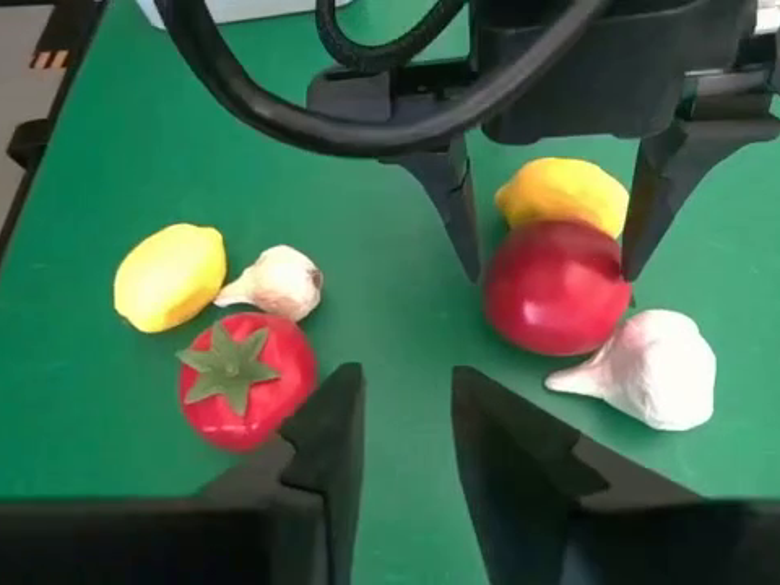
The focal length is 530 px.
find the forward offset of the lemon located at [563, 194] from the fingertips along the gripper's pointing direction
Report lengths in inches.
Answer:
roughly 7 inches
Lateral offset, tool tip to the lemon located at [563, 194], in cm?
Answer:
right: 9 centimeters
